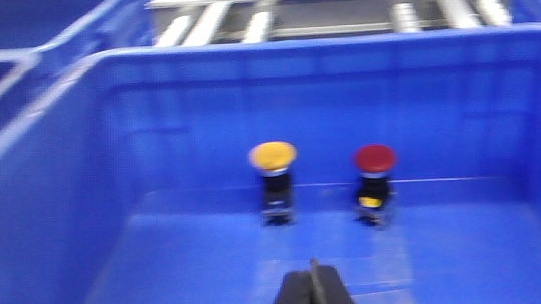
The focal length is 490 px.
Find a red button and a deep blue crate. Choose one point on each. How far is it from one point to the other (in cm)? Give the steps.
Red button: at (375, 157), depth ~ 44.2 cm
Deep blue crate: at (134, 265), depth ~ 46.1 cm
Gap in the image plane ~ 24.3 cm
Depth gap = 46.1 - 44.2 = 1.9 cm
Total distance = sqrt(gap in the image plane**2 + depth gap**2) = sqrt(24.3**2 + 1.9**2) = 24.4 cm
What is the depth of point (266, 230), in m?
0.487
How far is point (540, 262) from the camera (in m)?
0.423
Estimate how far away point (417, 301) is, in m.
0.406
